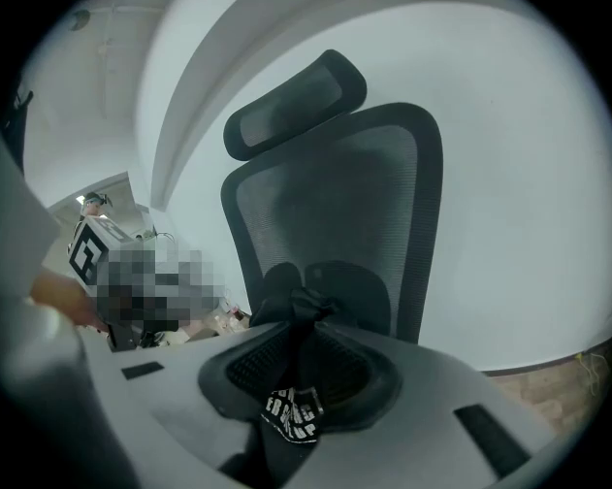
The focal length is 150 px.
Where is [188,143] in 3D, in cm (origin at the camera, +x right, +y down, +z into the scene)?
(-63.6, -55.3, 57.6)

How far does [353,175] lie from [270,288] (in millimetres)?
329

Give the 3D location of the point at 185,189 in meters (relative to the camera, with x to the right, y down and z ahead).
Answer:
(-0.775, -0.356, 0.760)

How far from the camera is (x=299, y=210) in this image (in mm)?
317

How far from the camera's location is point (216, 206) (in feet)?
2.058

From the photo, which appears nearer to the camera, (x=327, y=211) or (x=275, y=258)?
(x=327, y=211)

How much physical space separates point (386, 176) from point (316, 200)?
0.453ft

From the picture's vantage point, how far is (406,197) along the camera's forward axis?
20.5 centimetres

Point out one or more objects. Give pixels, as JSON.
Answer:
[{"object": "white-printed tag", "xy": [293, 411]}]

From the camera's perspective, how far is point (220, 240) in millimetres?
726

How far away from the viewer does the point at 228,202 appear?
39.1 centimetres

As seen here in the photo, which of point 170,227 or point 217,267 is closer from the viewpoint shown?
point 217,267

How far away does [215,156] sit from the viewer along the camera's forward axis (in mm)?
505

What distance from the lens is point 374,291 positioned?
243mm

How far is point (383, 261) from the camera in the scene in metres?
0.242

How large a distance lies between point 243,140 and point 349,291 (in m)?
0.435

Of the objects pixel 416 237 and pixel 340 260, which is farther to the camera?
pixel 340 260

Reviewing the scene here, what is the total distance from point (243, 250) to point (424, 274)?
1.379 ft
